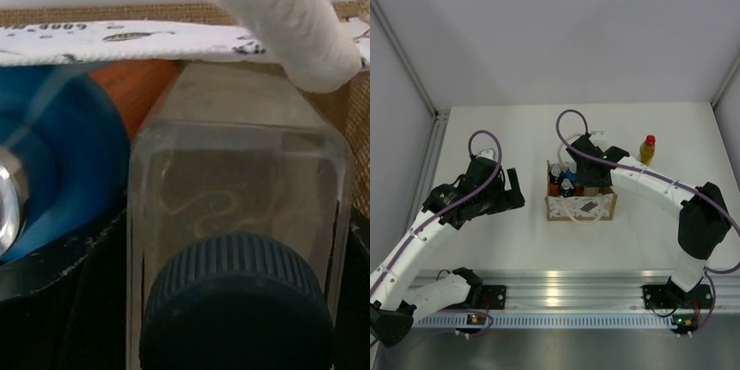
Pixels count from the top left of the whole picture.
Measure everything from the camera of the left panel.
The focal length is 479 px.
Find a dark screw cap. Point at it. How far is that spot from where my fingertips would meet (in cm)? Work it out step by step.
Where the fingertips would meet: pixel (231, 189), depth ≈ 14.9 cm
Dark screw cap: pixel (236, 315), depth ≈ 8.2 cm
Ahead = object depth - fingertip depth = 8.2 - 14.9 = -6.7 cm
Right of the fingertips ≈ 0.3 cm
Down from the fingertips ≈ 1.3 cm
Distance = √(ahead² + right² + down²) = √((-6.7)² + 0.3² + 1.3²) = 6.8 cm
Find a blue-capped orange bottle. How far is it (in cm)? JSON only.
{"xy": [38, 145], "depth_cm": 10.9}
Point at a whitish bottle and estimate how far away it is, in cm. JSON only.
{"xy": [236, 194], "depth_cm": 10.0}
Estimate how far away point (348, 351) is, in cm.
10.3
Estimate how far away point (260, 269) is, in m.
0.084
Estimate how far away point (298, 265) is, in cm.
9.1
